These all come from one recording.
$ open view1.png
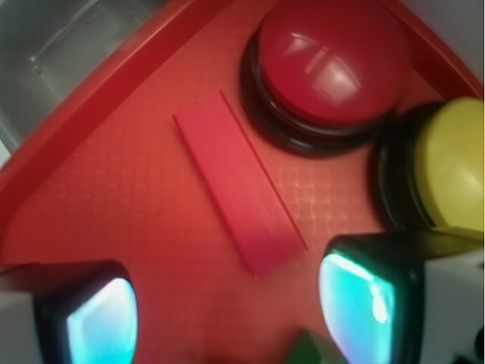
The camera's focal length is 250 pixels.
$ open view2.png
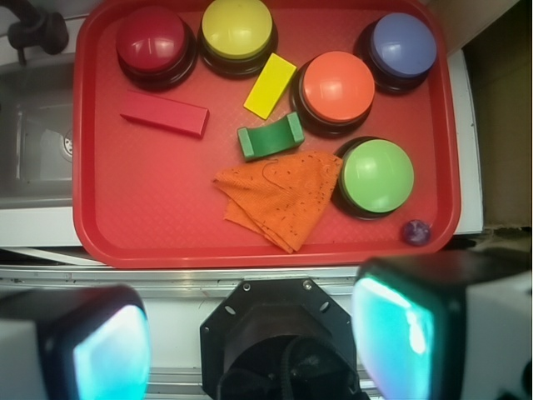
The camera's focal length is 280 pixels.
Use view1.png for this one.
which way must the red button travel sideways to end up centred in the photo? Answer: Left
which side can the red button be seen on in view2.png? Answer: Left
